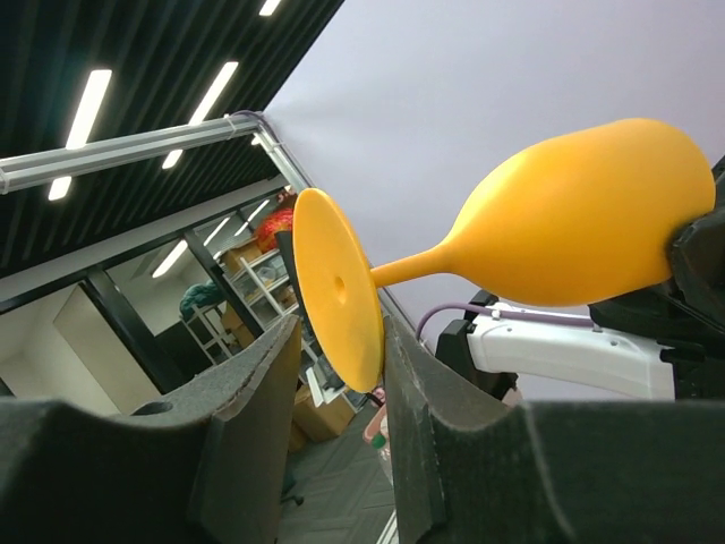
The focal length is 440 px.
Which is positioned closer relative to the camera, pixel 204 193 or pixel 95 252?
pixel 95 252

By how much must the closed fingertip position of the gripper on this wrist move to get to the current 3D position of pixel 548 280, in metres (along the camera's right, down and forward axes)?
(0.083, -0.015, 0.028)

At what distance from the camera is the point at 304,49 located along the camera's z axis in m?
3.481

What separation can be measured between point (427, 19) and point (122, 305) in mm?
4084

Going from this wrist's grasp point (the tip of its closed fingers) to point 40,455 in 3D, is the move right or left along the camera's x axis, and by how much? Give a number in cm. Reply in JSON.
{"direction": "left", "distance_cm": 1.8}

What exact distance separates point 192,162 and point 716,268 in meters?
4.212

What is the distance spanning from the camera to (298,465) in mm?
3617

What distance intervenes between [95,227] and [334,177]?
11.852 feet

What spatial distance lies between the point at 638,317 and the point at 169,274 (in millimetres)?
4642

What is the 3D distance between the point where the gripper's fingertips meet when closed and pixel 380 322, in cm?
1.6

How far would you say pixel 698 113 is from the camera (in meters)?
0.564

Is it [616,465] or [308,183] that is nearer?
[616,465]

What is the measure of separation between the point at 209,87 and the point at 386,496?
2.849m

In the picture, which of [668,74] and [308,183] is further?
[308,183]

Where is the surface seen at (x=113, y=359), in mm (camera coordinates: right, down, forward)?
(-2223, 819, 3961)

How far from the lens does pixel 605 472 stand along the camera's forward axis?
31 millimetres

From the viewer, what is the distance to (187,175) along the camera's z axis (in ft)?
13.417

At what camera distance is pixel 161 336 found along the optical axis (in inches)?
164.15

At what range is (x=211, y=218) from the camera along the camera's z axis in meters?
4.813

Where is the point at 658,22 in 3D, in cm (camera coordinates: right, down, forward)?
(37.5, -30.9, 54.6)

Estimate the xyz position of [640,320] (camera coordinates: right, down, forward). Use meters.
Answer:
(0.216, 0.039, 0.336)

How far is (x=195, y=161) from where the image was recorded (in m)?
3.970

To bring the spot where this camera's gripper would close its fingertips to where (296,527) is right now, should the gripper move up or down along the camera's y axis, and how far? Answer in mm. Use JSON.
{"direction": "down", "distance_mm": 1605}

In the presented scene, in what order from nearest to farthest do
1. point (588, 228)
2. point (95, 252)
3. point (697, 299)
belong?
point (588, 228) < point (697, 299) < point (95, 252)

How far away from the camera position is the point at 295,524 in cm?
280.5

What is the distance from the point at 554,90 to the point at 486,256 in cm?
57.6

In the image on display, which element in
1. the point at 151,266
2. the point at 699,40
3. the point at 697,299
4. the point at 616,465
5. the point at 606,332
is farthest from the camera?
the point at 151,266
